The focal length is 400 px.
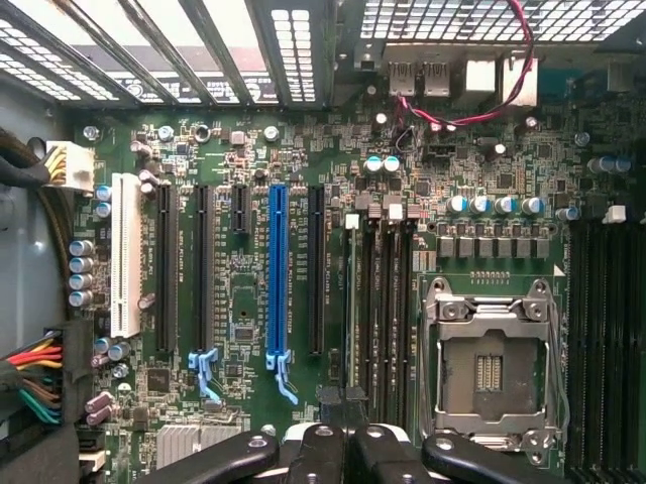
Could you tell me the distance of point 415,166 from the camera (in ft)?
0.725

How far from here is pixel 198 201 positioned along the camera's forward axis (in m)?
0.212

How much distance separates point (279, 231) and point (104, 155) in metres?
0.108

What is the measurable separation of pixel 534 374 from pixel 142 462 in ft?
0.740

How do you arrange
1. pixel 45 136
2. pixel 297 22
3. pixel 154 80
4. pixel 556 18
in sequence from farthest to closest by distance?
pixel 45 136, pixel 154 80, pixel 556 18, pixel 297 22

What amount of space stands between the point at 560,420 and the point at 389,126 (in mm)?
189

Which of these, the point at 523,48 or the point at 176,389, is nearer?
the point at 523,48

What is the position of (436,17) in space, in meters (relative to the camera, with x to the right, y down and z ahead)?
(0.048, -0.096, 0.164)

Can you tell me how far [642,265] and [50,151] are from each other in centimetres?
31.8

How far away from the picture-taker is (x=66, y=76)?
18.0 centimetres

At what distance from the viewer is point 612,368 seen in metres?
0.217

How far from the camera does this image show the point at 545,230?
0.220 meters

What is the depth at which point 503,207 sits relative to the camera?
21.2cm

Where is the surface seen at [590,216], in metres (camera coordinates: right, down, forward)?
(0.139, -0.016, 0.203)

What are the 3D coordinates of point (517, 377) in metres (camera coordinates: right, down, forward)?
(0.108, 0.073, 0.219)

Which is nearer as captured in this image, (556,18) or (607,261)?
(556,18)

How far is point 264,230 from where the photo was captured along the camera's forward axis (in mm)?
222

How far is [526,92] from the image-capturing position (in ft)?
0.625

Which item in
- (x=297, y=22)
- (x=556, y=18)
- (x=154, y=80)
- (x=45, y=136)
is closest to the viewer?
(x=297, y=22)

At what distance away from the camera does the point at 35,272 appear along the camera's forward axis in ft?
0.671

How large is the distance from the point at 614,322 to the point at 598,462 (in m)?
0.078

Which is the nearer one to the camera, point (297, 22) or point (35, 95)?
point (297, 22)

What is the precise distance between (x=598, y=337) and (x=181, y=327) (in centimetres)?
23.1
